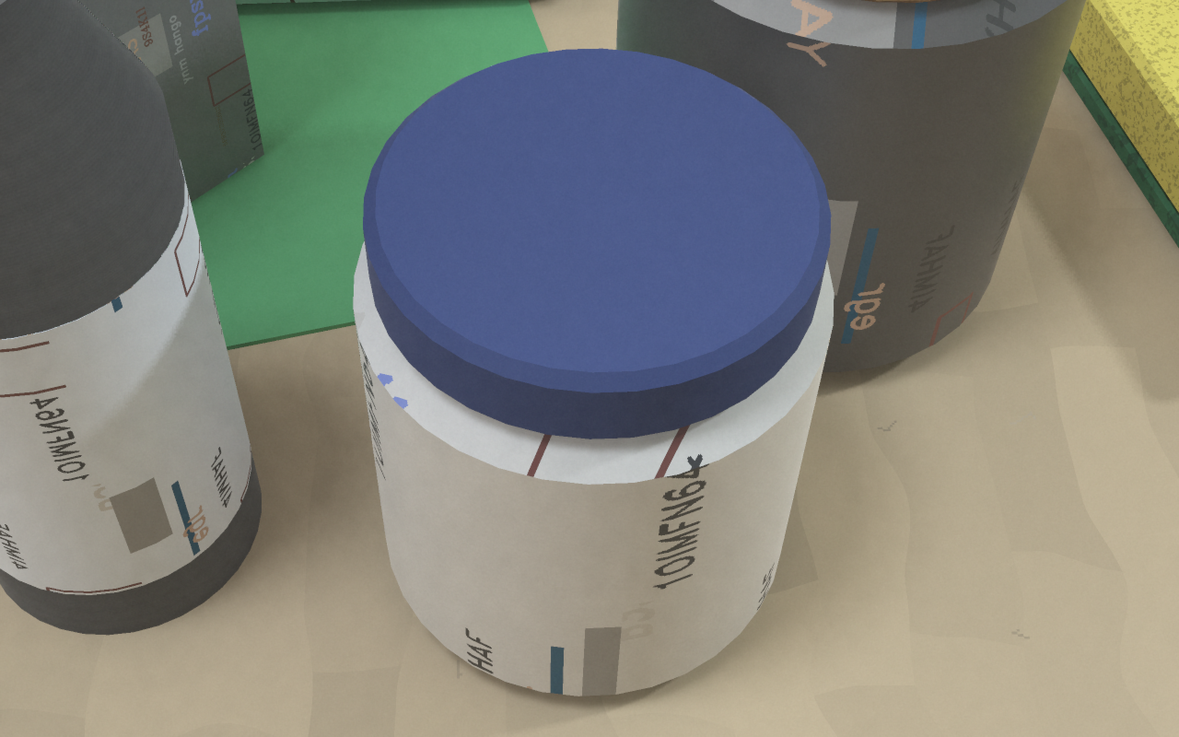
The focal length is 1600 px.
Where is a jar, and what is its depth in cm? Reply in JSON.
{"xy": [590, 362], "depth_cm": 22.1}
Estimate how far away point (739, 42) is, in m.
0.271
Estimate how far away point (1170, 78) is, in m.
0.361
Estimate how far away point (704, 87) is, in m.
0.255
